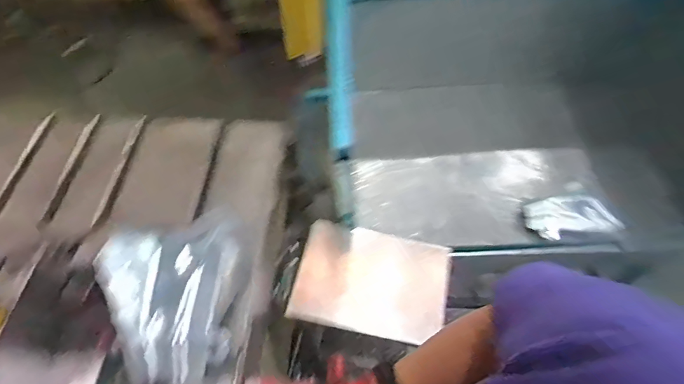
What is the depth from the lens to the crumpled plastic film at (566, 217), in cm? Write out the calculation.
Opposite edges: (524, 227), (620, 220)
True span parallel to the image plane ≈ 27.3 cm
Span in the image = √((620 − 524)² + (227 − 220)²) = 96 px
Focal length ≈ 410 px
Depth = focal length × true span ÷ span in the image = 410 × 27.3 ÷ 96 = 116.6 cm
